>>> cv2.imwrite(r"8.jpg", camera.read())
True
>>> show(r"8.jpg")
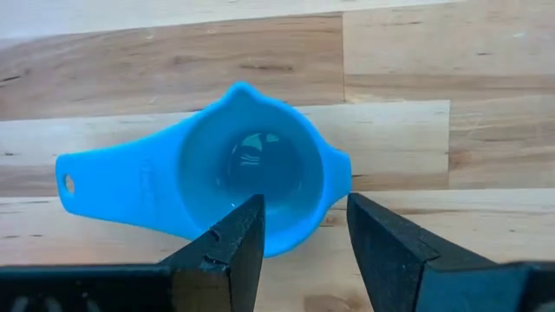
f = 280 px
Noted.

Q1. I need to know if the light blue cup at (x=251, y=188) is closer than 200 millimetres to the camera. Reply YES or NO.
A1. YES

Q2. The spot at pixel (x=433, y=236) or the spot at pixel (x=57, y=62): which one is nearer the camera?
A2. spot at pixel (x=433, y=236)

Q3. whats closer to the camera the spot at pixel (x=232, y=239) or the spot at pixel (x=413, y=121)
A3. spot at pixel (x=232, y=239)

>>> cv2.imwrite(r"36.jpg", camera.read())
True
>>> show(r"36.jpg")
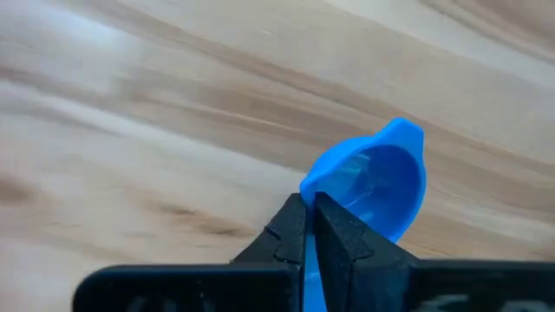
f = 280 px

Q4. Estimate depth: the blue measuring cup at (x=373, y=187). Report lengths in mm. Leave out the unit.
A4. 132

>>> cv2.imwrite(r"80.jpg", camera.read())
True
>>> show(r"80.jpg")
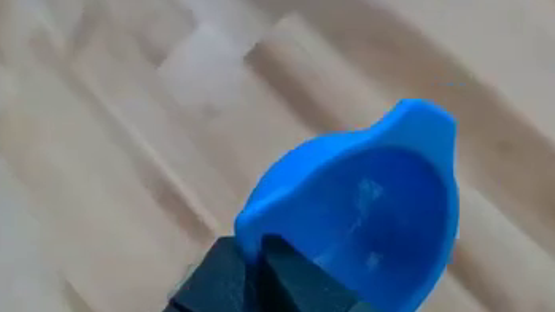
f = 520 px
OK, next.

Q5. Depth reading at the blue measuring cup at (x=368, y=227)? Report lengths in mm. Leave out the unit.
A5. 139

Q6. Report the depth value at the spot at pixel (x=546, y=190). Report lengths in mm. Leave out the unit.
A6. 295

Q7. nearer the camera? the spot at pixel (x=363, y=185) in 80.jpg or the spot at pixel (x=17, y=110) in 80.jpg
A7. spot at pixel (x=363, y=185) in 80.jpg

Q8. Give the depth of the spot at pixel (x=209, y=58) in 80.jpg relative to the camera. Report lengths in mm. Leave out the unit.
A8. 342

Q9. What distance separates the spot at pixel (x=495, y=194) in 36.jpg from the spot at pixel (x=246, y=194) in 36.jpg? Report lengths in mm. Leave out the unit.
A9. 150

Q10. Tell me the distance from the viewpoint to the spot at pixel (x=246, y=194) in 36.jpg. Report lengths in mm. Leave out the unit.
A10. 166

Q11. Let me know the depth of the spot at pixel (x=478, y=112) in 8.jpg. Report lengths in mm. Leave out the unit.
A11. 131

